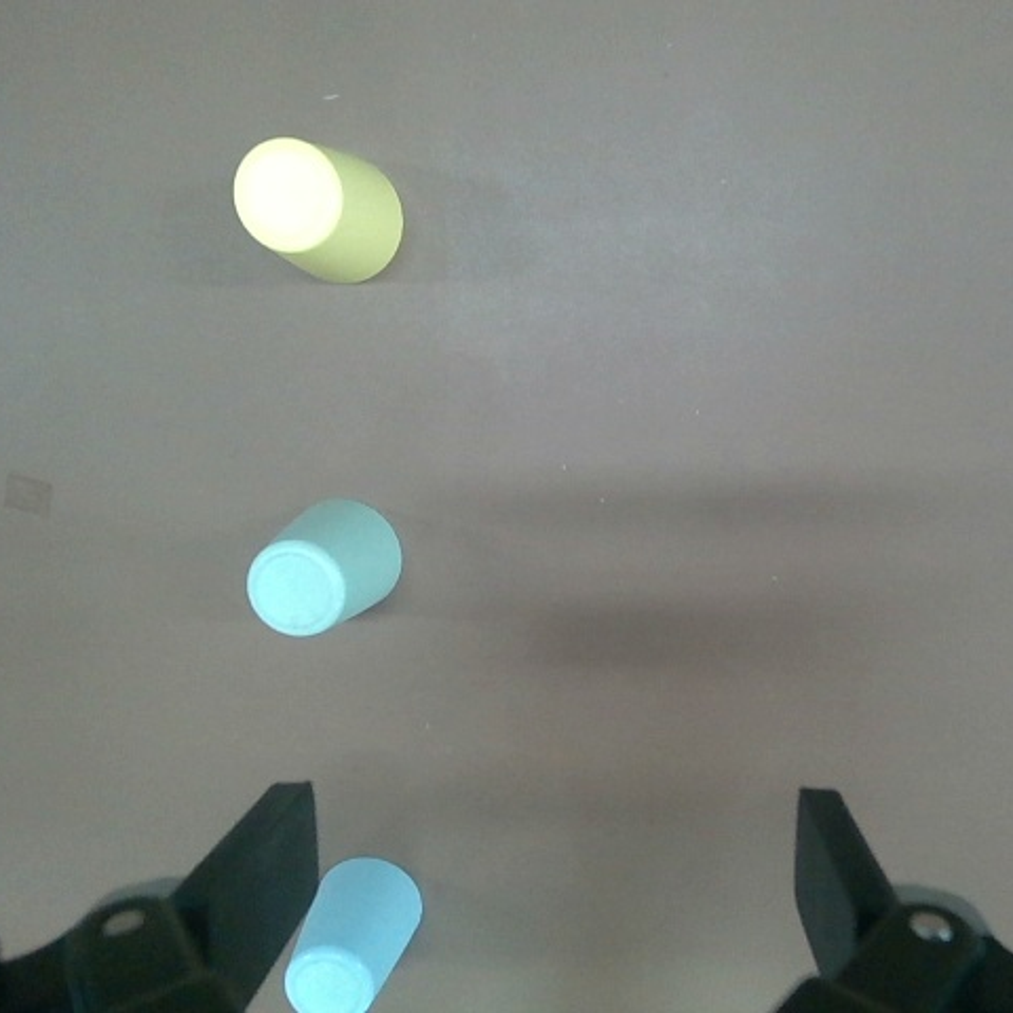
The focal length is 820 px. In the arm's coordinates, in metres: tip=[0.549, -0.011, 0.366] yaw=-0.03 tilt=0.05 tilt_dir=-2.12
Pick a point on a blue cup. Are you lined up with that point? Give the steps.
Blue cup: at (334, 564)
Where the gripper would land: (611, 511)
Offset right in the picture ~ -0.154 m
Offset up in the picture ~ -0.017 m
Picture right, in the arm's axes = (cos(yaw), sin(yaw)) = (cos(-0.03), sin(-0.03)) = (1.000, -0.030)
Picture up, in the arm's axes = (-sin(yaw), cos(yaw)) = (0.030, 1.000)
Move = offset right * picture right + offset up * picture up = -0.154 * (1.000, -0.030) + (-0.017) * (0.030, 1.000) = (-0.155, -0.012) m
Goal = tip + move = (0.549, -0.011) + (-0.155, -0.012) = (0.394, -0.023) m
Distance to move = sqrt((-0.155)**2 + (-0.012)**2) = 0.155 m
Lined up (within 0.02 m)? 0.155 >= 0.02, so no
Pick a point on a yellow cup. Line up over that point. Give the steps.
Yellow cup: at (311, 201)
Where the gripper would land: (611, 511)
Offset right in the picture ~ -0.149 m
Offset up in the picture ~ 0.177 m
Picture right, in the arm's axes = (cos(yaw), sin(yaw)) = (cos(-0.03), sin(-0.03)) = (1.000, -0.030)
Picture up, in the arm's axes = (-sin(yaw), cos(yaw)) = (0.030, 1.000)
Move = offset right * picture right + offset up * picture up = -0.149 * (1.000, -0.030) + 0.177 * (0.030, 1.000) = (-0.144, 0.181) m
Goal = tip + move = (0.549, -0.011) + (-0.144, 0.181) = (0.405, 0.170) m
Distance to move = sqrt((-0.144)**2 + 0.181**2) = 0.231 m
Lined up already (within 0.02 m)? 0.231 >= 0.02, so no
